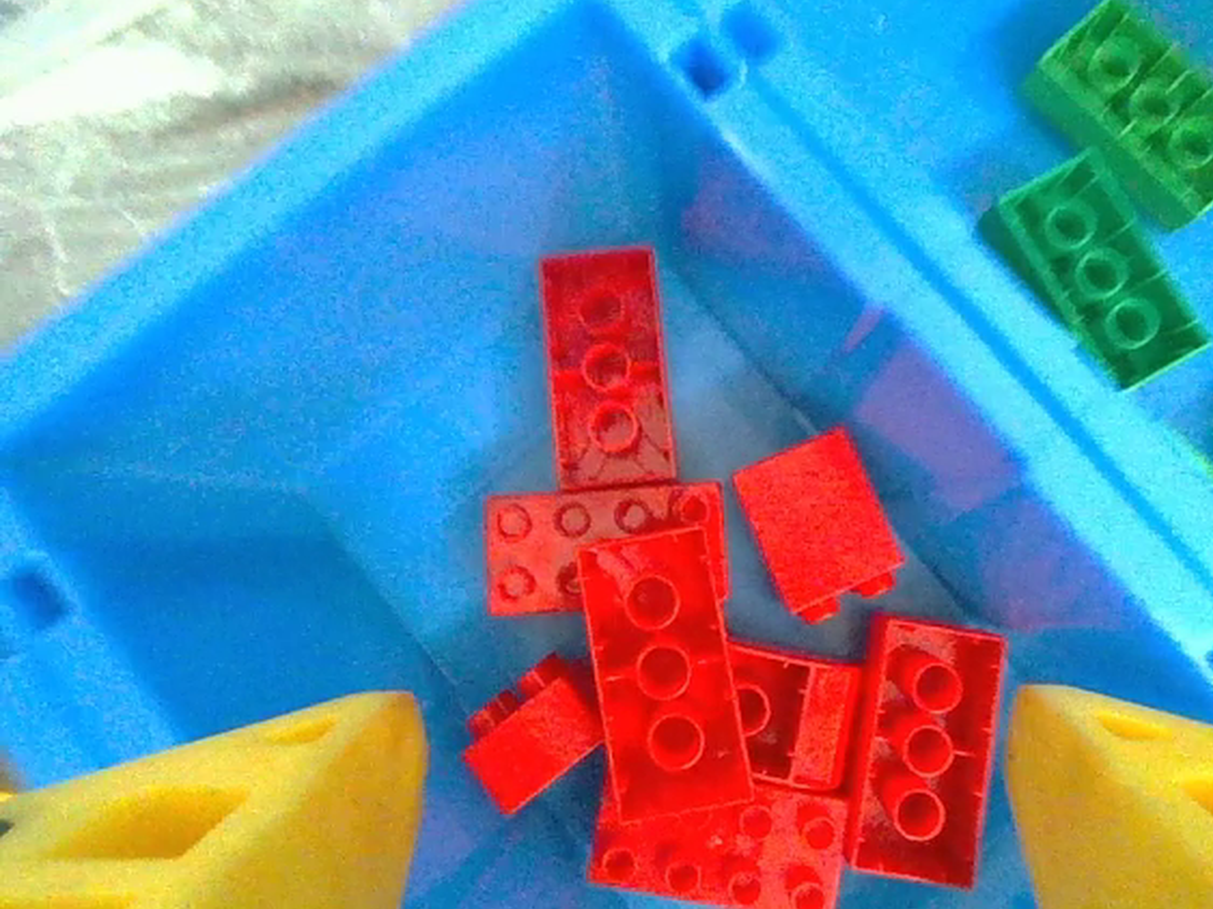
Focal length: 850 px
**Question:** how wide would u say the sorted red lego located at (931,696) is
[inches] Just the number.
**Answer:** 1.4

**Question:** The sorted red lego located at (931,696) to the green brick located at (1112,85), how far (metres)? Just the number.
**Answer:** 0.181

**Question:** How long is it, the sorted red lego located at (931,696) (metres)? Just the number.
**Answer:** 0.064

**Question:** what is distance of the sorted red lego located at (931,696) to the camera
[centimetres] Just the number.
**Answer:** 22.0

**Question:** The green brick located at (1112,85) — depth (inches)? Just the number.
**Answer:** 9.5

